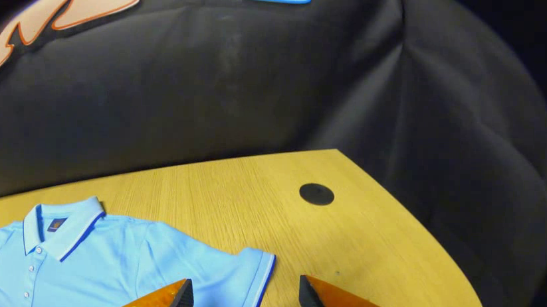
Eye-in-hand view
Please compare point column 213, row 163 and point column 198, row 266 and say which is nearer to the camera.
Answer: point column 198, row 266
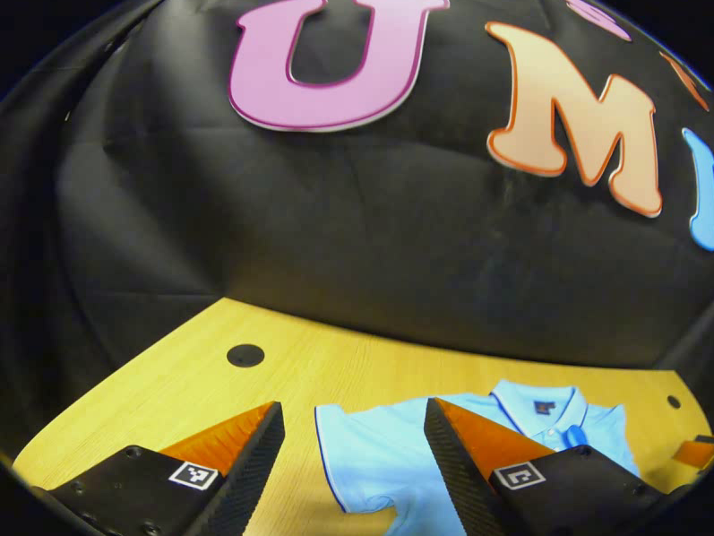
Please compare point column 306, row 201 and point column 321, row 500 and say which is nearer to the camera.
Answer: point column 321, row 500
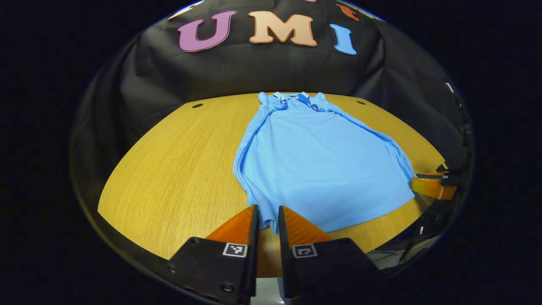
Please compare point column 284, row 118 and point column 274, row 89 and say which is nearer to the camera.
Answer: point column 284, row 118
